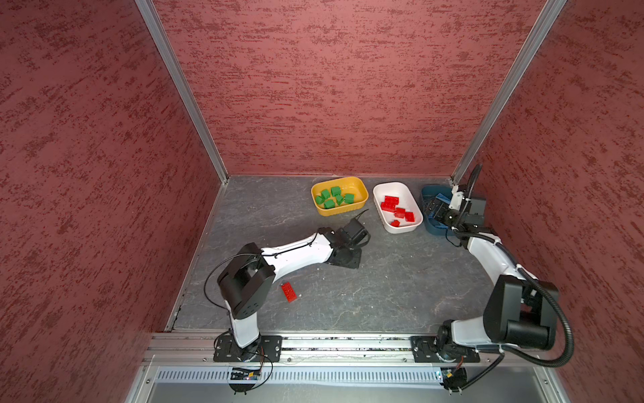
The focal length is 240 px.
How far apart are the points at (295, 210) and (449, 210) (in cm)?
63.3
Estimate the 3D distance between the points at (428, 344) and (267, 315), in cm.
52.9
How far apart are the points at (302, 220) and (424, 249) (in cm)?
52.7
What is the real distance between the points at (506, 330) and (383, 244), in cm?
57.5
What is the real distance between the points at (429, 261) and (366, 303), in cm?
31.0
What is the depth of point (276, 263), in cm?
49.1
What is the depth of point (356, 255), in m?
0.783
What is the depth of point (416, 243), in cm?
100.3
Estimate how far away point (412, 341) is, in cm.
76.9
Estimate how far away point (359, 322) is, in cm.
81.3
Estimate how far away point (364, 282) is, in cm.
90.0
